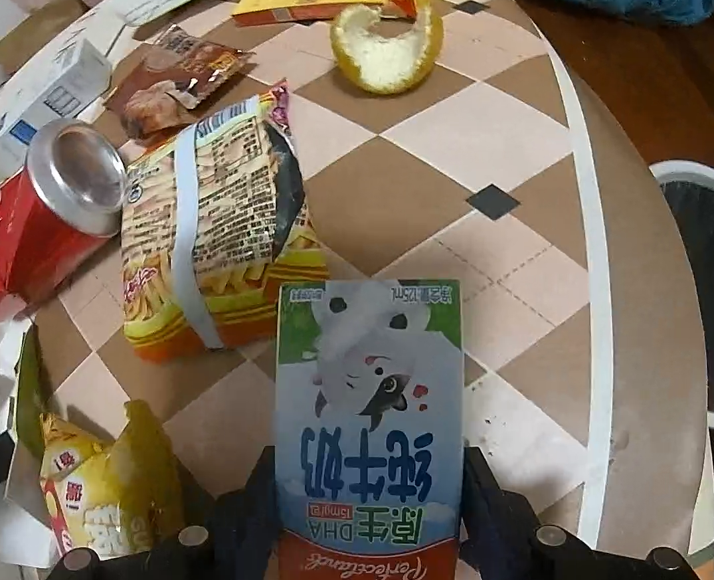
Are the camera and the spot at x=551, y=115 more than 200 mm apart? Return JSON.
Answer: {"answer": false}
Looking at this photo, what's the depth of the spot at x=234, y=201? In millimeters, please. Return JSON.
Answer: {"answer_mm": 133}
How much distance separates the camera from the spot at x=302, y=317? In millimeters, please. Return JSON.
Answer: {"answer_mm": 111}
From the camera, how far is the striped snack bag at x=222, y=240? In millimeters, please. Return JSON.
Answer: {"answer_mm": 130}
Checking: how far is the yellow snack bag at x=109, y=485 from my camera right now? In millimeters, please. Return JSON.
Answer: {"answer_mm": 93}
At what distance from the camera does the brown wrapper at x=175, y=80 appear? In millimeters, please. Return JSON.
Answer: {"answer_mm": 170}
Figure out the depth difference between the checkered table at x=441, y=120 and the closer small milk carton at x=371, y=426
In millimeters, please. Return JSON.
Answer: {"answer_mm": 46}
